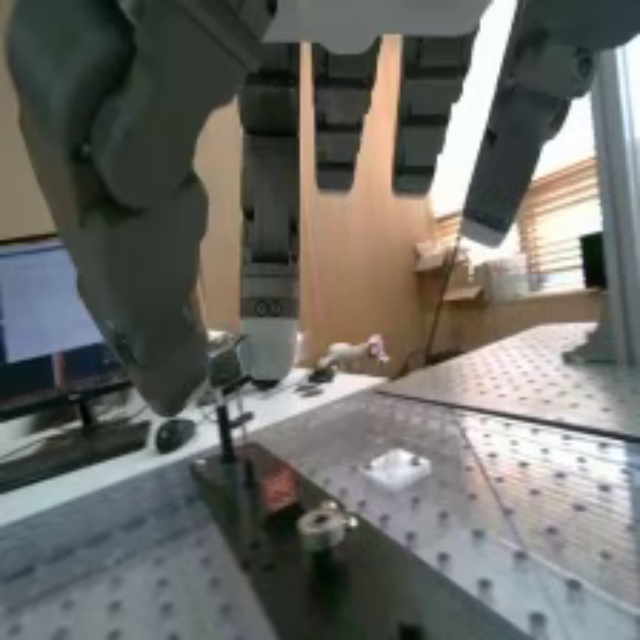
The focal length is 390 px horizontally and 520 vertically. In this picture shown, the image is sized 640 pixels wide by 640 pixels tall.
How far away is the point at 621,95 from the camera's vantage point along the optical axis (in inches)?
20.85

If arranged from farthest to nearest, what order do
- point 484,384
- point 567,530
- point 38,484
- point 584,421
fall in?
1. point 38,484
2. point 484,384
3. point 584,421
4. point 567,530

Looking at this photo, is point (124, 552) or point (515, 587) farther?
point (124, 552)

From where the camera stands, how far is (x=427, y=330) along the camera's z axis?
334.1 centimetres

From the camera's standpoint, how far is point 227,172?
2656 mm

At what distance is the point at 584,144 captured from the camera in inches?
100.30

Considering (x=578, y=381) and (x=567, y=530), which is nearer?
(x=567, y=530)

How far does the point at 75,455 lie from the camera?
0.788 metres

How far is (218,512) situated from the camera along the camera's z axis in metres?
0.302

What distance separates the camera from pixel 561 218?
8.836 ft

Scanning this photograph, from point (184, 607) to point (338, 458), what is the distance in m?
0.175

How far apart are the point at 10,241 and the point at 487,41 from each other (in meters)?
3.187

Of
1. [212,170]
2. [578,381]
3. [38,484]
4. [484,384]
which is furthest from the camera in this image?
[212,170]

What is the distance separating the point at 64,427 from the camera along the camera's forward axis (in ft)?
3.864

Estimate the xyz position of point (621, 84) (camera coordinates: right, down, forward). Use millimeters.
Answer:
(404, -240, 528)

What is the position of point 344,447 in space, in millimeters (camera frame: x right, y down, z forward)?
(20, 95, 384)

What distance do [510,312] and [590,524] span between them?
9.992ft

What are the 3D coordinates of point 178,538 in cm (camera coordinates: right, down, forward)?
(-10.7, 12.1, 28.5)

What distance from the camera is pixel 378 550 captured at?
0.662 feet

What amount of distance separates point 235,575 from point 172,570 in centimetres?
4.8

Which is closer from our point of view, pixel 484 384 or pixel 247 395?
pixel 484 384

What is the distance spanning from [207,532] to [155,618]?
0.075 meters

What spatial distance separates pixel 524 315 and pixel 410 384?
2676mm
